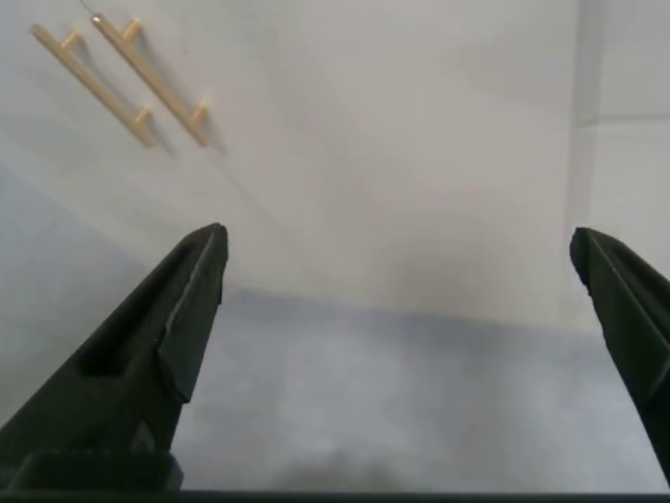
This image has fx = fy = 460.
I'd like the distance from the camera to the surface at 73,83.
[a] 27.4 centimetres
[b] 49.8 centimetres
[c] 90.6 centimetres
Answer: b
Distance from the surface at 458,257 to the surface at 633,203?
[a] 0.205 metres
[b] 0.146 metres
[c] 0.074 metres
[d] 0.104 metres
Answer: a
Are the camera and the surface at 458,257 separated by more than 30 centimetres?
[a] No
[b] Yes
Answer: b
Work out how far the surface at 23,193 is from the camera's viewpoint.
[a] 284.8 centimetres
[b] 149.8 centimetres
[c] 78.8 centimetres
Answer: c
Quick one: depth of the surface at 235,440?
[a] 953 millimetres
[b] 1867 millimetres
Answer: a
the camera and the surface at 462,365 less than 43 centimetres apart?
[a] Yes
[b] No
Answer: b
